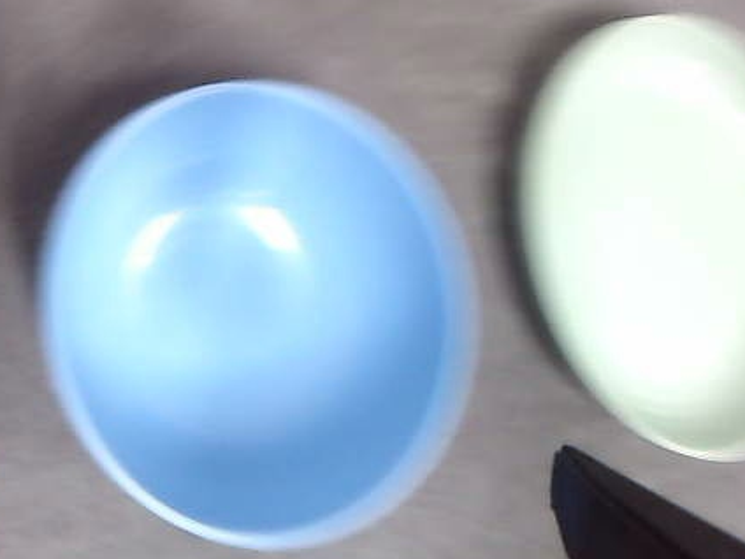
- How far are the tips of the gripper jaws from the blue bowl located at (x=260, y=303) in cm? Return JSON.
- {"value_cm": 16.7}
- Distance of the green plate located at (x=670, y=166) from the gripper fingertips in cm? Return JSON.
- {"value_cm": 33.8}
